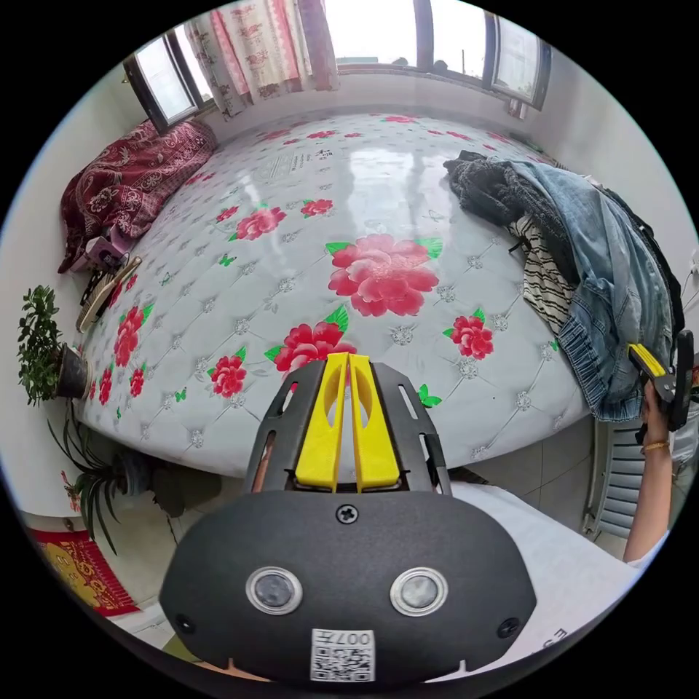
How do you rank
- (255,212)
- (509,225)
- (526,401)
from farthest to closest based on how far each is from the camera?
(255,212), (509,225), (526,401)

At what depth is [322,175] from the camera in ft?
1.607

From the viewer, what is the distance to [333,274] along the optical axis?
1.181 ft

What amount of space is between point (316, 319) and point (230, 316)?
0.179 m

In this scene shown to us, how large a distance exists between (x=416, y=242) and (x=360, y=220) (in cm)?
13.9

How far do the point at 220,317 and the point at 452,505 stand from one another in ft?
1.453

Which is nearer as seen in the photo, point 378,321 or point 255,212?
point 378,321

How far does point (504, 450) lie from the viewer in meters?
0.255

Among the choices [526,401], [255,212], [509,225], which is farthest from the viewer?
[255,212]

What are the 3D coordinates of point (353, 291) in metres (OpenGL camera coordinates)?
(0.002, 0.109, -0.346)

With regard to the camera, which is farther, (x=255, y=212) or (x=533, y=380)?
(x=255, y=212)

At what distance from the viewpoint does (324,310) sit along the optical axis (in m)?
0.340

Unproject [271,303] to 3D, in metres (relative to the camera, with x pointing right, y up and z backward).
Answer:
(-0.149, 0.092, -0.354)

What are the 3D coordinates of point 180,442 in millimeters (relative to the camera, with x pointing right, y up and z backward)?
(-327, -168, -284)

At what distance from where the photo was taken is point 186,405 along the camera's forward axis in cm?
30.5

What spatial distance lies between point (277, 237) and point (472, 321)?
44.9 centimetres

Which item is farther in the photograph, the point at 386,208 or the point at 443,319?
the point at 386,208

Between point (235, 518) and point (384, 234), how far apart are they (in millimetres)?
463

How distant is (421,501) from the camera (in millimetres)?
48

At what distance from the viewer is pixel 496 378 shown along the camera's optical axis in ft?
0.932

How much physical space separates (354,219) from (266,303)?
273 mm

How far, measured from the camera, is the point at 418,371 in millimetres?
298

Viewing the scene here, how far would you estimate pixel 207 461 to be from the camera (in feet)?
0.905
